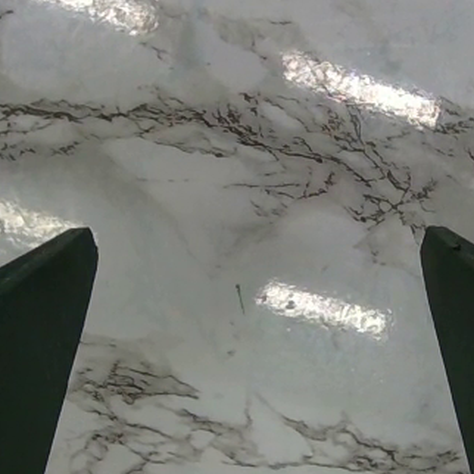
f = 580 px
**For this image, determine the depth of the bare marble @ (x=258, y=309). In centimetres, please. Roughly is fine. Answer in JSON.**
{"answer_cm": 25}

